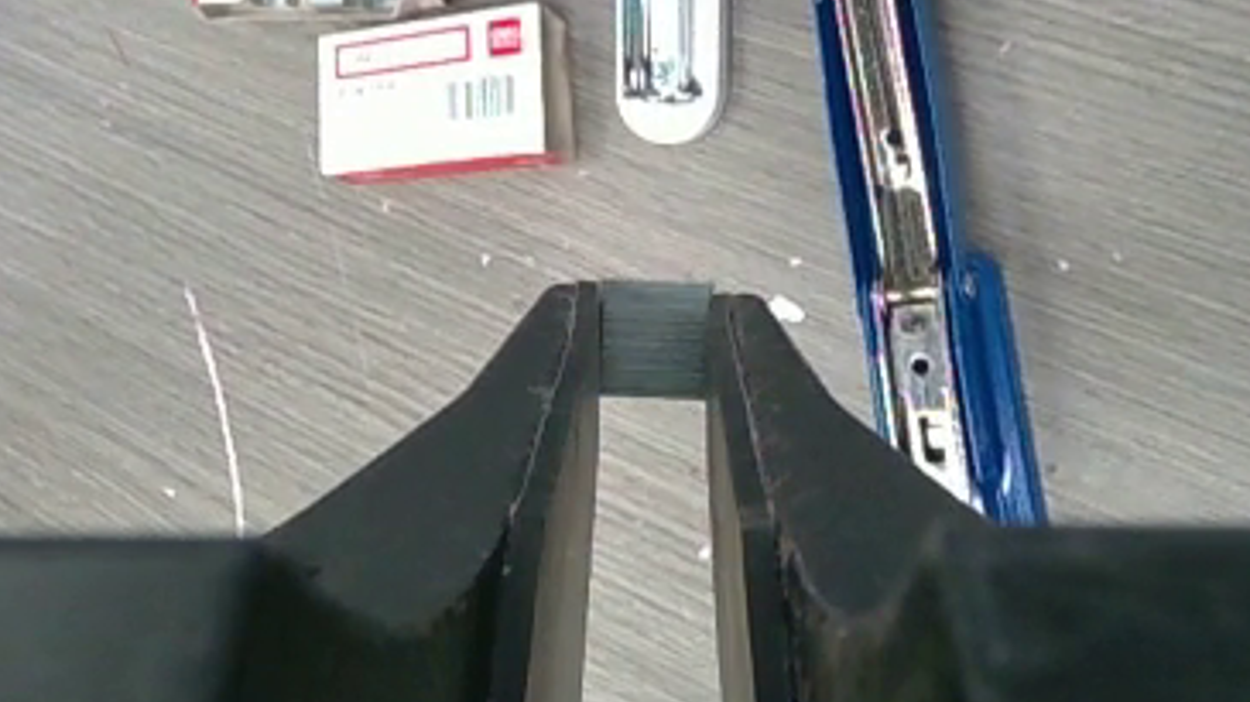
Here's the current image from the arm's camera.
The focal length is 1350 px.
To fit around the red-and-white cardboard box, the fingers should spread 40 mm.
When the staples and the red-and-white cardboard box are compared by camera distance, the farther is the red-and-white cardboard box.
